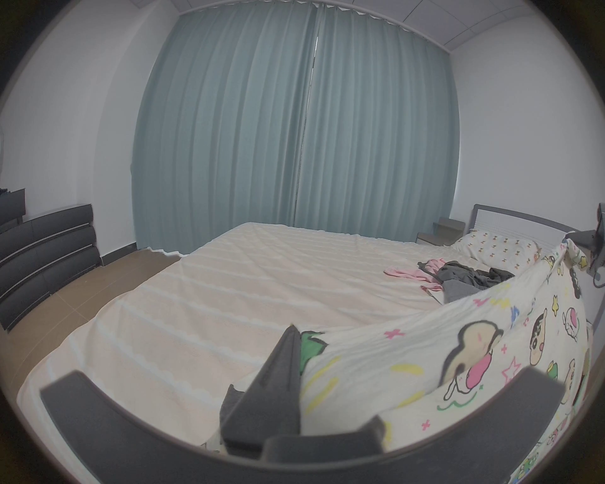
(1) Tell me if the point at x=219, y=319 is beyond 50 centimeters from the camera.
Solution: No
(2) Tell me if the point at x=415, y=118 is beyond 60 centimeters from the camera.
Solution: Yes
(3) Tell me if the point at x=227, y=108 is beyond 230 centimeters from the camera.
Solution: No
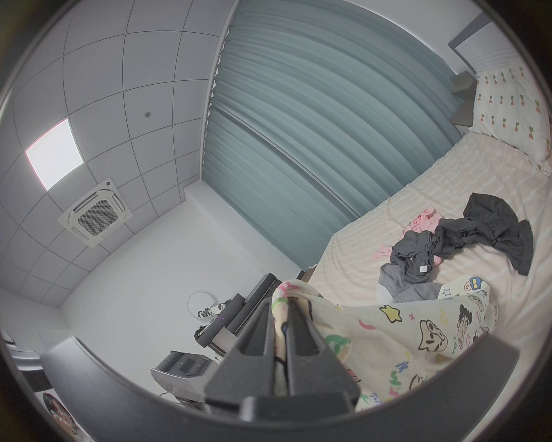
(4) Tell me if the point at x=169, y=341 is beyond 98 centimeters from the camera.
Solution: Yes
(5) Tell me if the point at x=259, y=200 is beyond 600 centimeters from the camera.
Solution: No
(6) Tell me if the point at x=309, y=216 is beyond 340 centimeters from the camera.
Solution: No
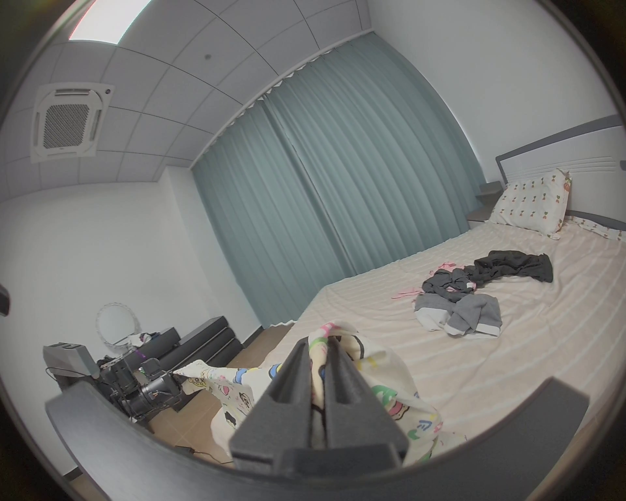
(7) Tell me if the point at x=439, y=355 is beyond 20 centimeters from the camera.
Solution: Yes
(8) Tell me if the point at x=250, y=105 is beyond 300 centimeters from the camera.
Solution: No
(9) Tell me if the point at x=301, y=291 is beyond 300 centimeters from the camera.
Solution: No
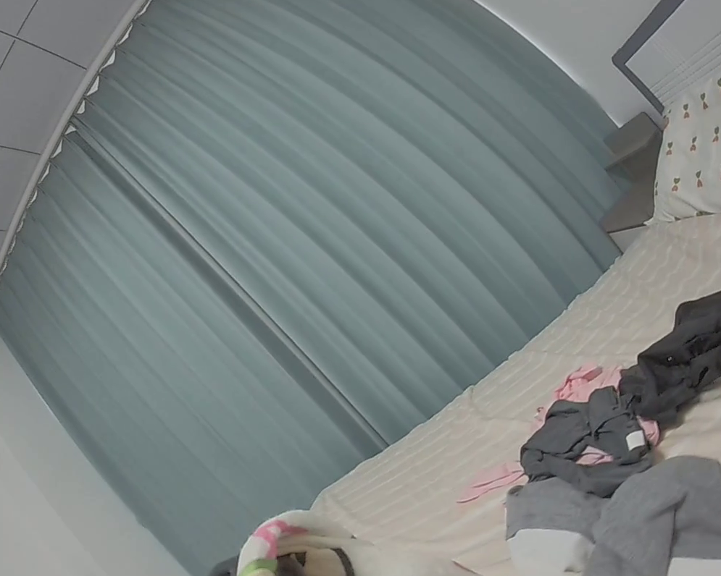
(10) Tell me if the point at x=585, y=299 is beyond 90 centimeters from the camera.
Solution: Yes
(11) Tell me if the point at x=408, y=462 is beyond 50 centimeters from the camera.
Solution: Yes
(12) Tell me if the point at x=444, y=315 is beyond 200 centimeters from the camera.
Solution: No
